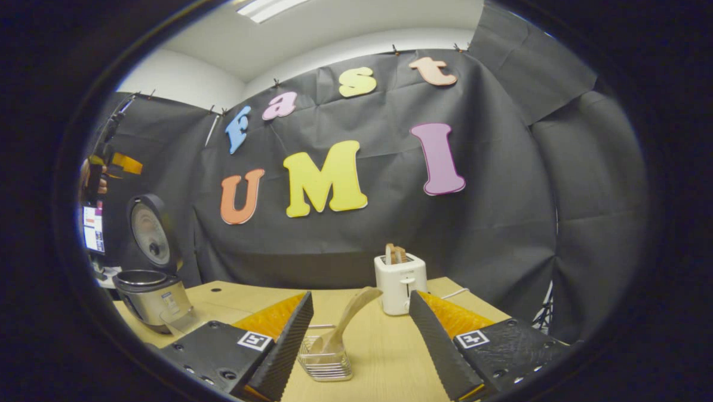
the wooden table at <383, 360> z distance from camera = 237mm.
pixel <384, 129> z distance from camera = 747mm.
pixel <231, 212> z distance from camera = 886mm.
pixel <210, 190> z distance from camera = 982mm.
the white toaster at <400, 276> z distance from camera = 446mm.
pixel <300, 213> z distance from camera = 783mm.
